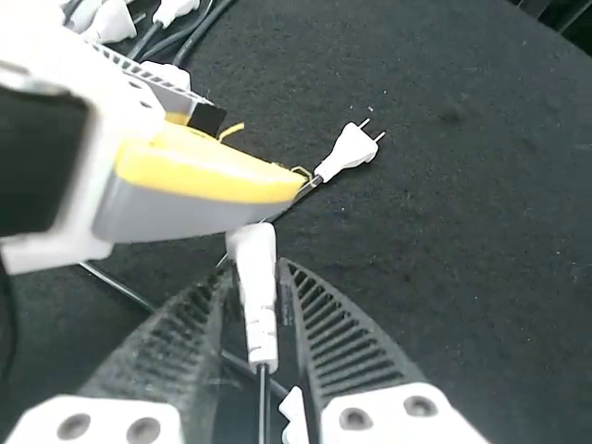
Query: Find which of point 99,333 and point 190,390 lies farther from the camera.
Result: Point 99,333.
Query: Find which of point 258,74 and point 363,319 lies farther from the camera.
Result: Point 258,74.
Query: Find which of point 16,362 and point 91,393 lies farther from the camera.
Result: Point 16,362.
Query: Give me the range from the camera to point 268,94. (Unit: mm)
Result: About 269 mm from the camera.
